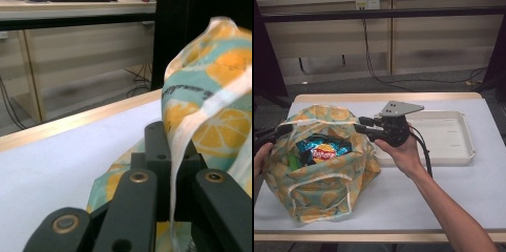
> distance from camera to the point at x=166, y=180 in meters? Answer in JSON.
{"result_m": 0.080}
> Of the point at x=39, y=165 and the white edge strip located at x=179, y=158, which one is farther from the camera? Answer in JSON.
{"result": "point at x=39, y=165"}
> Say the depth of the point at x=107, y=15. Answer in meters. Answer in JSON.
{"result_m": 1.225}
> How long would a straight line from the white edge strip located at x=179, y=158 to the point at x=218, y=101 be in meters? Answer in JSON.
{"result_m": 0.029}
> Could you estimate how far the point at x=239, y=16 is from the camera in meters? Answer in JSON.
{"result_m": 1.225}
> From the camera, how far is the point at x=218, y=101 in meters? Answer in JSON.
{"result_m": 0.089}
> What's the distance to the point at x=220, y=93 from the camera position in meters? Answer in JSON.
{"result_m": 0.092}
